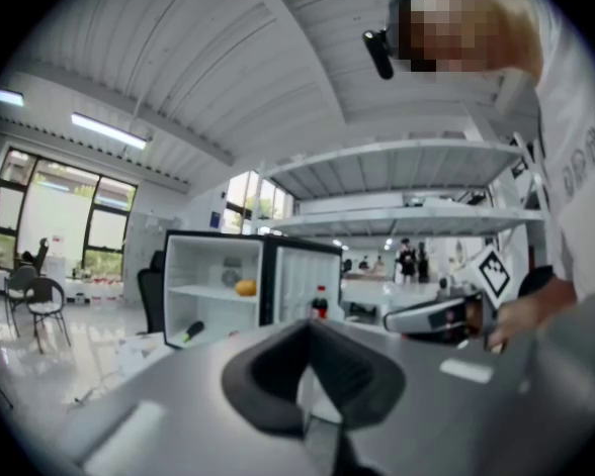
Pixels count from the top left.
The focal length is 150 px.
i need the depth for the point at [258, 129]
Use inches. 71.9 in
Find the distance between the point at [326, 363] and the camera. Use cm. 7.6 cm
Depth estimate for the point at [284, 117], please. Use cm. 162.1 cm
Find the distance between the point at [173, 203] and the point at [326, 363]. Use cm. 413.6 cm
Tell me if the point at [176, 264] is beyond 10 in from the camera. yes
